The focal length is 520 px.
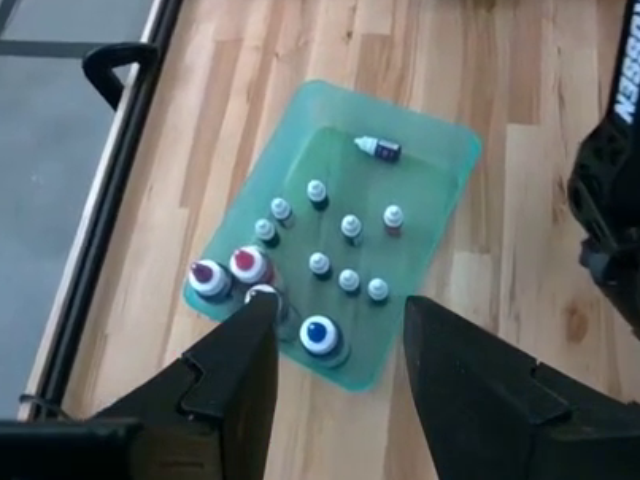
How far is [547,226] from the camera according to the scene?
0.501 m

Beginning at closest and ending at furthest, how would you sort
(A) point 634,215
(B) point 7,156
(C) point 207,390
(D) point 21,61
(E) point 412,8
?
(C) point 207,390
(A) point 634,215
(E) point 412,8
(B) point 7,156
(D) point 21,61

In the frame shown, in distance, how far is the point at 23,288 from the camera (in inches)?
59.98

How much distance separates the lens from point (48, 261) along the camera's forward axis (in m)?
1.543

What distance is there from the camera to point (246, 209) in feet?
1.814

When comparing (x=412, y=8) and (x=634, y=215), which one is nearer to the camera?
(x=634, y=215)

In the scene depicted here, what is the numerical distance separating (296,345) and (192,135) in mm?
279

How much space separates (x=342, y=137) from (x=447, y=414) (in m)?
0.503

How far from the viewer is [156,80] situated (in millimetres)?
636

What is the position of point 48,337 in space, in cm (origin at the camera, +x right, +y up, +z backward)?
(-27.7, -10.0, -51.4)

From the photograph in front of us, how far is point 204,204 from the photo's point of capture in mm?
564

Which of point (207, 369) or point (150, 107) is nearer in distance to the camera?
point (207, 369)

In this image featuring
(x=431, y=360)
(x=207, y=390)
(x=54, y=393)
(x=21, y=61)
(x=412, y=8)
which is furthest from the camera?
(x=21, y=61)

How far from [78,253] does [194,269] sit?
0.206 m

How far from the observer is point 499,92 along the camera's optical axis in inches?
22.06

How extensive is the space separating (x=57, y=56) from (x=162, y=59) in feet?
4.970

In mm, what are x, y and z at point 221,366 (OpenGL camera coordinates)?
(-14, -18, -72)

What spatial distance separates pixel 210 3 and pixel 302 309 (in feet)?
1.423

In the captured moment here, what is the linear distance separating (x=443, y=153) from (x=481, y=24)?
0.190 metres

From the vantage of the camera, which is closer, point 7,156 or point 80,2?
point 7,156

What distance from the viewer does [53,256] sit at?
5.071 feet

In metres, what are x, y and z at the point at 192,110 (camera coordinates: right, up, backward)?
(-0.153, 0.156, -0.612)

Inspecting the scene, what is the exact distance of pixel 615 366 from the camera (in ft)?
1.471
